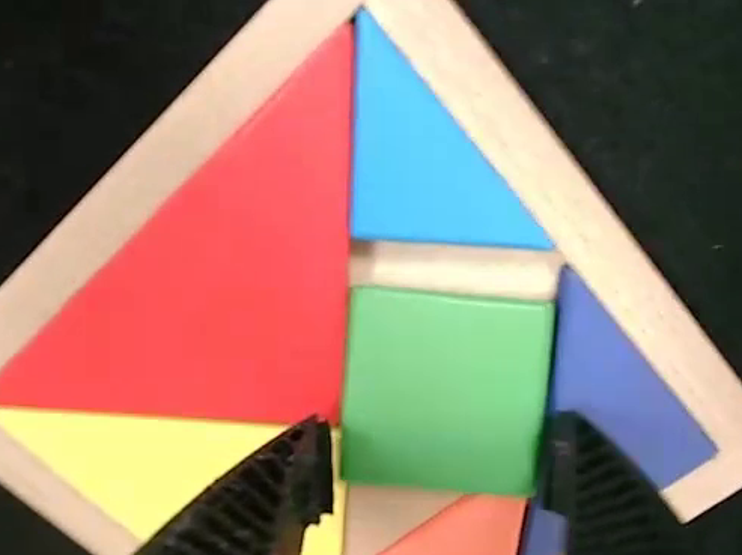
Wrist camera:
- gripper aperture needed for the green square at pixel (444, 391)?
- The green square at pixel (444, 391): about 3.8 centimeters.
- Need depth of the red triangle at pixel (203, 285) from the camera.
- Close to 12.3 centimeters.
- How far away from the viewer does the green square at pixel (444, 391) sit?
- Roughly 12.9 centimeters from the viewpoint.
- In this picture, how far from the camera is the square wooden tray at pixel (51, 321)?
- I'd say 12.6 centimeters.
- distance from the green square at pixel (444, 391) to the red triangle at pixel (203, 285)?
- That's roughly 4.8 centimeters.
